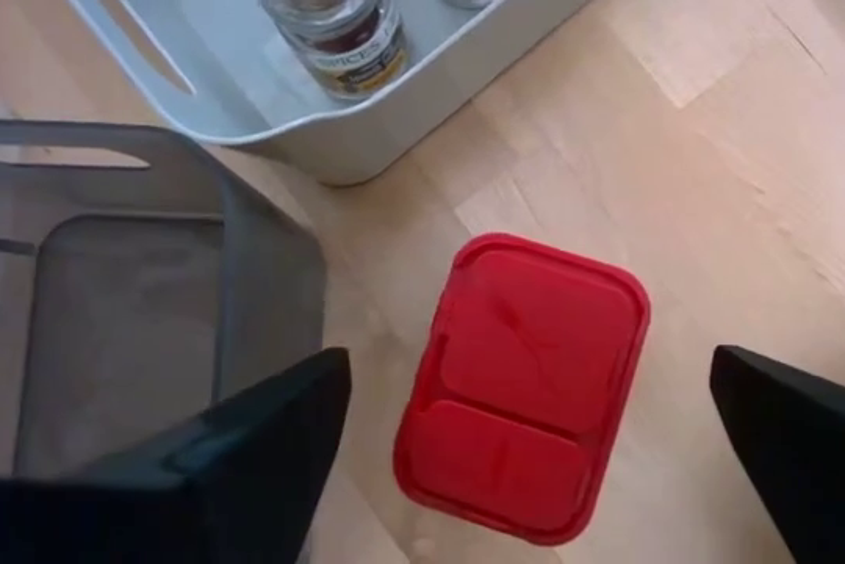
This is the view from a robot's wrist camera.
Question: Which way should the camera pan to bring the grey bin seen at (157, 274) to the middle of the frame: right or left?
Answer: left

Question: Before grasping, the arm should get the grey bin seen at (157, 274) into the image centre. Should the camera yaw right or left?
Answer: left

